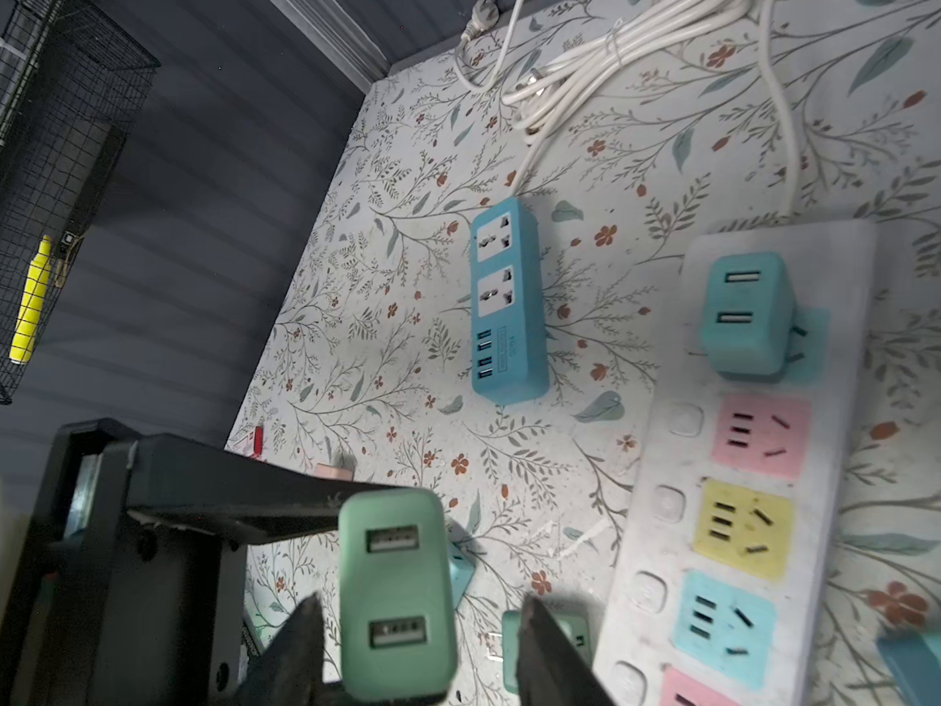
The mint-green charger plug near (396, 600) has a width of 1.0 inches.
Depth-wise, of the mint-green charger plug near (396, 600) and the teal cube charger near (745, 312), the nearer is the mint-green charger plug.
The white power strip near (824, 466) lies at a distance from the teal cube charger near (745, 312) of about 2.8 inches.
